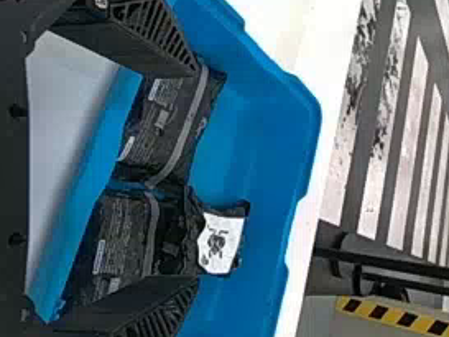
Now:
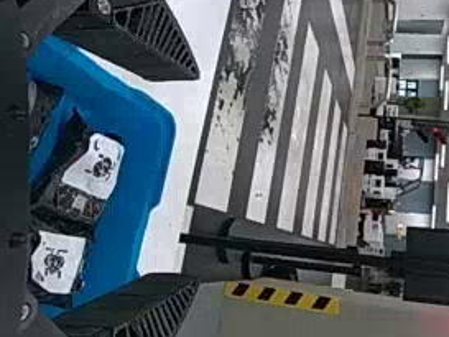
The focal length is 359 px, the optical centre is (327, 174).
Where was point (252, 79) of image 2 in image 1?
[364, 95]
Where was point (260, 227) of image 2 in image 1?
[371, 243]
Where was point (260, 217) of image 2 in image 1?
[371, 233]
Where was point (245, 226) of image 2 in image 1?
[357, 241]
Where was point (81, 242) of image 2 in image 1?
[240, 223]
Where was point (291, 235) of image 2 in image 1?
[402, 254]
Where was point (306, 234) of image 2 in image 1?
[416, 253]
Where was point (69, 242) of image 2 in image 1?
[230, 223]
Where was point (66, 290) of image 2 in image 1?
[225, 270]
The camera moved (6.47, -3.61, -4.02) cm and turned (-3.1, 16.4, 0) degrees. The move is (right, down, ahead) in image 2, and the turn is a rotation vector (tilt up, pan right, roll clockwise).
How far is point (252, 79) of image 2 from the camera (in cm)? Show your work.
In image 1: (364, 95)
Lens distortion: small
With the camera's turn undone = (364, 95) rotated by (3.1, -16.4, 0) degrees = (260, 73)
Disparity in x = 260 − 252 = 8 px, too small to triangulate
Depth by eye ≈ 261.3 cm
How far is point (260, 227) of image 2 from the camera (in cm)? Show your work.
In image 1: (371, 243)
Lens distortion: small
With the camera's turn undone = (371, 243) rotated by (3.1, -16.4, 0) degrees = (268, 223)
Disparity in x = 268 − 260 = 8 px, too small to triangulate
Depth by eye ≈ 301.7 cm
